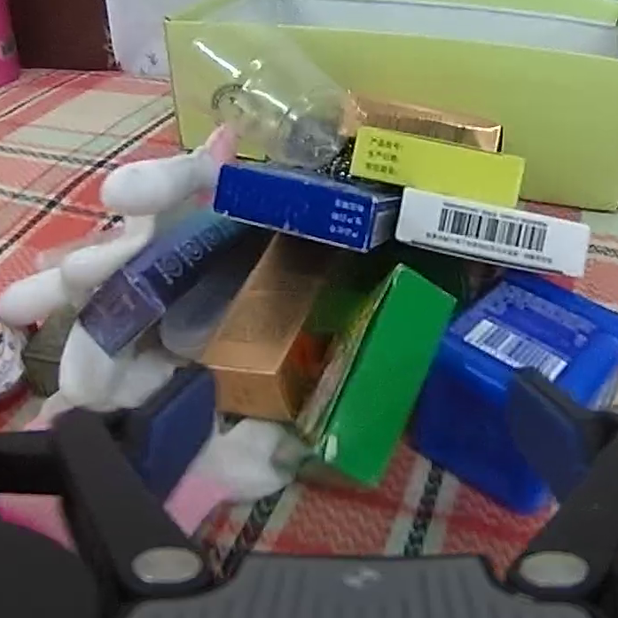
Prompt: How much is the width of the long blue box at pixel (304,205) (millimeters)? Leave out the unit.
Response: 21

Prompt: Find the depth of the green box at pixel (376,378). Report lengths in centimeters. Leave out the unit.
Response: 17.0

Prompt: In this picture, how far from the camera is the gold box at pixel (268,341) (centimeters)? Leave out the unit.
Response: 21.2

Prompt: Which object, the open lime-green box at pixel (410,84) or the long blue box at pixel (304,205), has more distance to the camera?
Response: open lime-green box

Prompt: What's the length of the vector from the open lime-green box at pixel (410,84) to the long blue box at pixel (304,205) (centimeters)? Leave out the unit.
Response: 15.0

